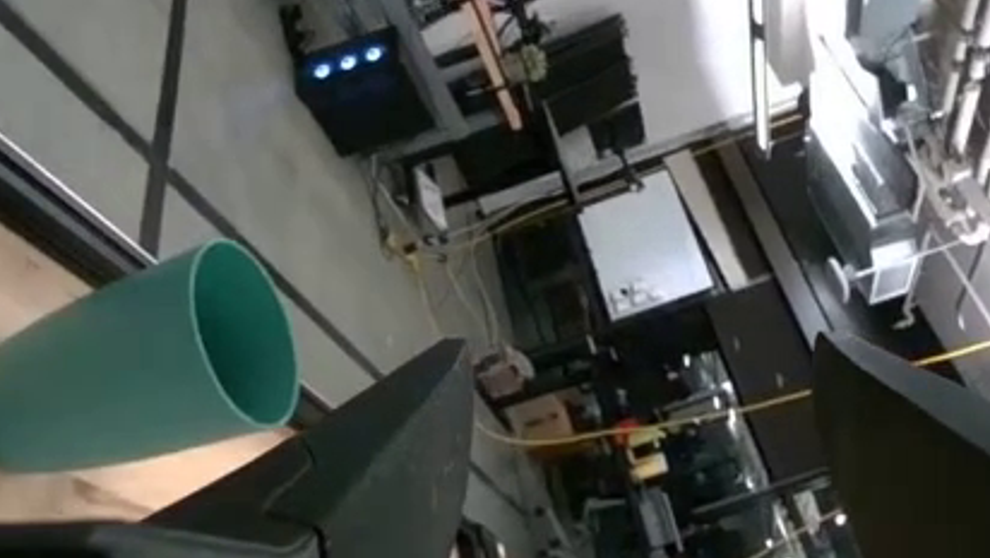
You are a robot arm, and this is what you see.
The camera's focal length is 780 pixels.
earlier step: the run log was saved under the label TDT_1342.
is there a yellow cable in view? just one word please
yes
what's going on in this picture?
a tilted view from a gripper with two dark jaws shows a green cup on a wooden surface, with a cluttered workspace full of cables and equipment behind it.
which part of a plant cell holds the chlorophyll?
the chloroplasts
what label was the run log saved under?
it was saved under the label TDT_1342.
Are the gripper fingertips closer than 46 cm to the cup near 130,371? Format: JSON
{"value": true}
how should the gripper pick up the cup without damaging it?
close the jaws gently around its sides and avoid squeezing too hard.
